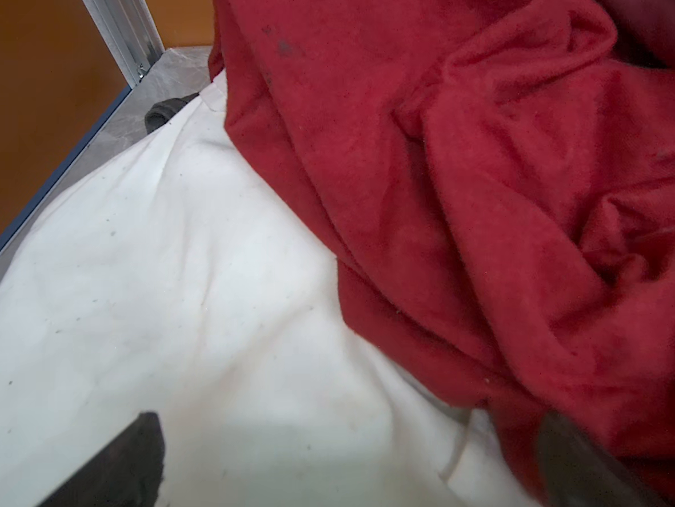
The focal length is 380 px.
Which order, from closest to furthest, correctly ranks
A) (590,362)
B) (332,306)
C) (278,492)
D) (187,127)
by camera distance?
(590,362) → (278,492) → (332,306) → (187,127)

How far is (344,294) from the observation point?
13.2 cm

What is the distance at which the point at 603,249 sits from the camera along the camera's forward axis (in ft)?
0.39

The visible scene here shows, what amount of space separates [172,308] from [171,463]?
58 millimetres

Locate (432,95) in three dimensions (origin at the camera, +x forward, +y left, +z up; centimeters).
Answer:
(11.7, -3.1, 4.7)

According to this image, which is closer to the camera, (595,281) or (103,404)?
(595,281)

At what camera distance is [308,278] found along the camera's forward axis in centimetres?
15.2

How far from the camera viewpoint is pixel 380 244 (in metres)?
0.12

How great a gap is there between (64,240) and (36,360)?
0.06 m

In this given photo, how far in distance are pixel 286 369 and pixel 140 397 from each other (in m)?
0.05

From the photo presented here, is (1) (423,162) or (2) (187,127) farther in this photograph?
(2) (187,127)

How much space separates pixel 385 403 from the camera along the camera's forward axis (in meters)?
0.13

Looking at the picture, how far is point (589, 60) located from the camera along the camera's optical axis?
0.410ft

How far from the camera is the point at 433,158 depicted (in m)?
0.11

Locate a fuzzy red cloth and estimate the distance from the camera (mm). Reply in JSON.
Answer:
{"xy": [529, 175], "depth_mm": 123}

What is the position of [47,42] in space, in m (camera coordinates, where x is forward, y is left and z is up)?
(0.347, 0.264, 0.181)

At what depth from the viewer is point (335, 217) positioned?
0.13 meters

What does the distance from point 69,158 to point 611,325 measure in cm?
44.5
